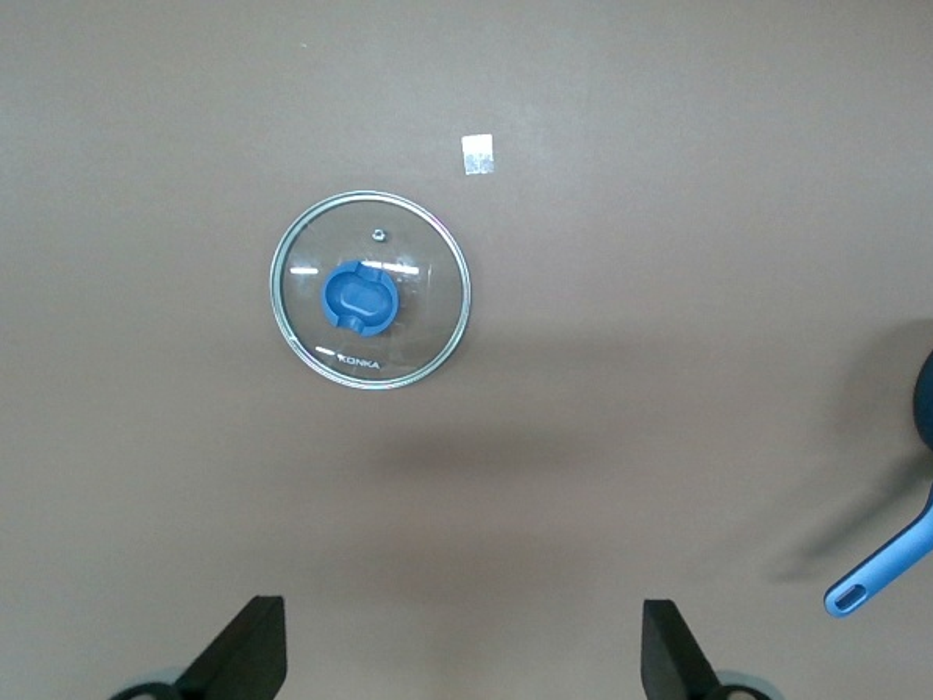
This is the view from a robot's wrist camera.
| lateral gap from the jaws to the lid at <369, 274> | 97 millimetres to the left |
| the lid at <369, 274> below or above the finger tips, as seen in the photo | above |
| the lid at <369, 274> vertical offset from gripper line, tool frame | 119 millimetres up |
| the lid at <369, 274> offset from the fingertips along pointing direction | 327 millimetres |
